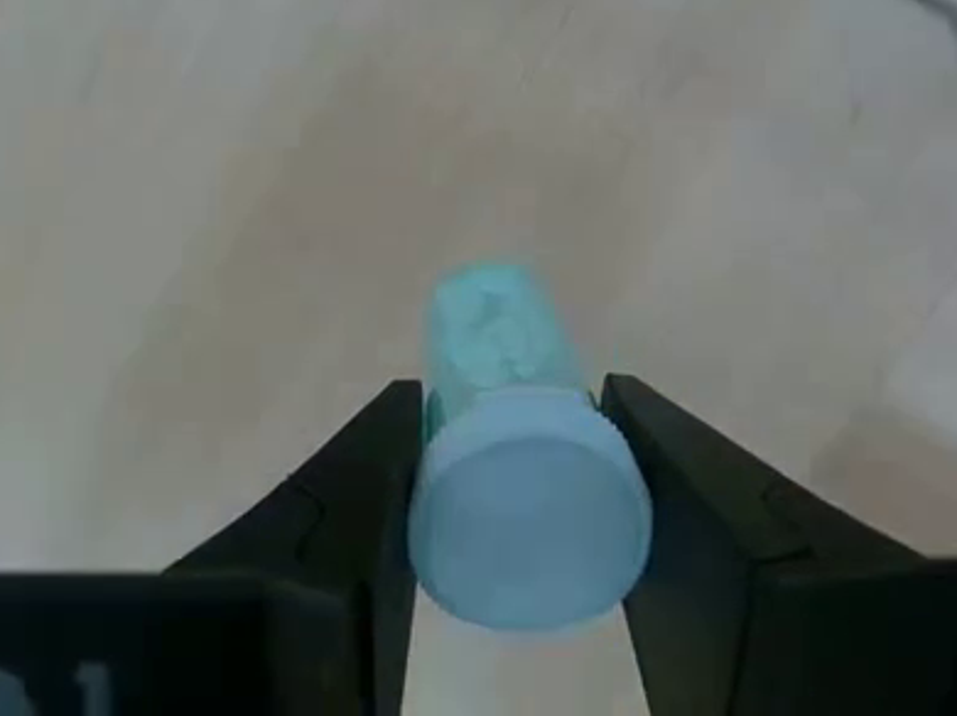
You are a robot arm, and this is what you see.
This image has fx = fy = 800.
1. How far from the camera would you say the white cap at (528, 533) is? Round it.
Roughly 8 cm from the viewpoint.
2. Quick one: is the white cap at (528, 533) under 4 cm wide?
Yes.
